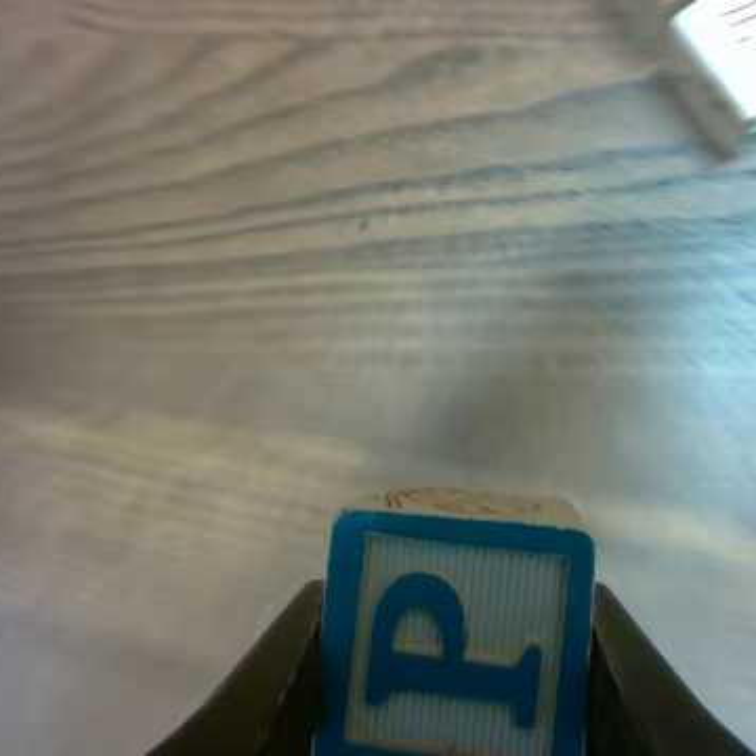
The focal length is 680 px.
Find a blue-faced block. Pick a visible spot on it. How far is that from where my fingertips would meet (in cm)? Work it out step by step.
Where the fingertips would meet: pixel (448, 625), depth ≈ 9.5 cm
Blue-faced block: pixel (463, 568), depth ≈ 7.8 cm
Forward = object depth - fingertip depth = 7.8 - 9.5 = -1.7 cm
Right of the fingertips ≈ 0.2 cm
Down from the fingertips ≈ -1.3 cm
Straight-line distance = √(forward² + right² + down²) = √((-1.7)² + 0.2² + (-1.3)²) = 2.1 cm
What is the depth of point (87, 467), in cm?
22.1
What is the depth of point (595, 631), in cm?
7.7
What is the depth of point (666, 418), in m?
0.181
